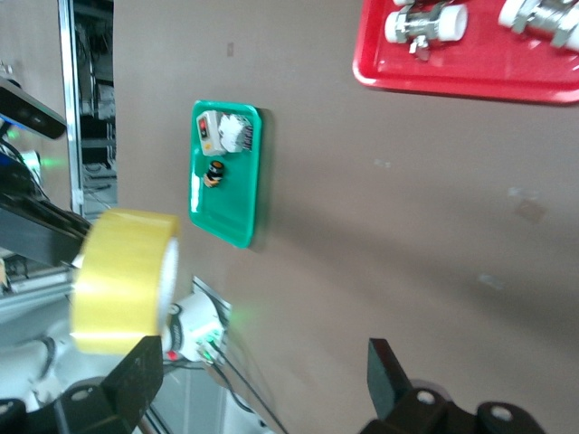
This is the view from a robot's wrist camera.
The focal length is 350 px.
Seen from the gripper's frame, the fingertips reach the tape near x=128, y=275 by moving nine centimetres to the left, two centimetres up and six centimetres forward.
